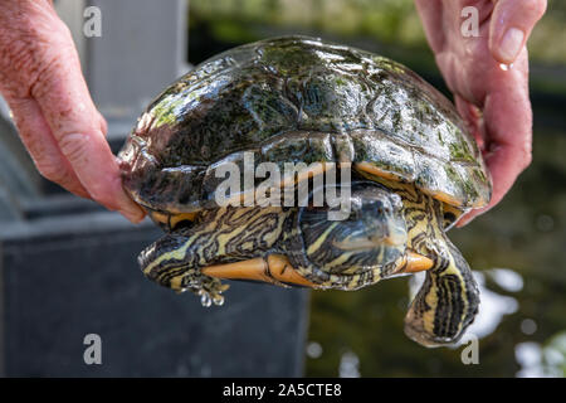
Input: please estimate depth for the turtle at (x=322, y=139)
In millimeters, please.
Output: Around 467 mm.
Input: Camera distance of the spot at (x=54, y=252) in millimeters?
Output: It's about 677 mm away.
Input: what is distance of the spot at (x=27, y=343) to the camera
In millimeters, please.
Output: I'd say 684 mm.
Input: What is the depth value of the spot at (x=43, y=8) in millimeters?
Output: Looks like 510 mm.
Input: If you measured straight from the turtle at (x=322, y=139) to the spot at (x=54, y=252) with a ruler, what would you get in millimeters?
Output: It's about 275 mm.
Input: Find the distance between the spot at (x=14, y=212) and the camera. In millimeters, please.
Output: It's roughly 688 mm from the lens.
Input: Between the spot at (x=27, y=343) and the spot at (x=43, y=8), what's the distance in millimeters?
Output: 261 mm or so.
